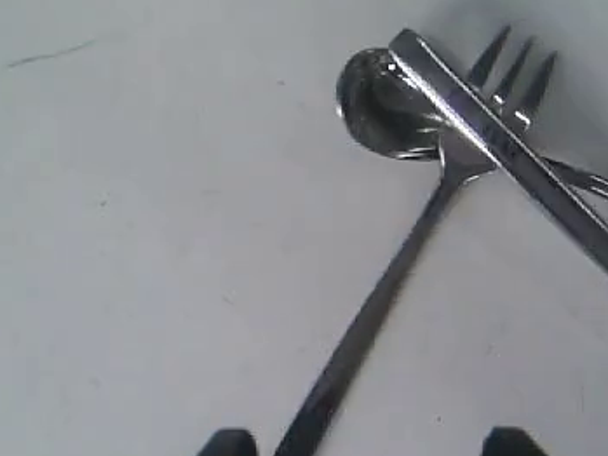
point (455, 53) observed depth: 266 mm
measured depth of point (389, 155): 259 mm
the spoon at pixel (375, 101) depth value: 250 mm
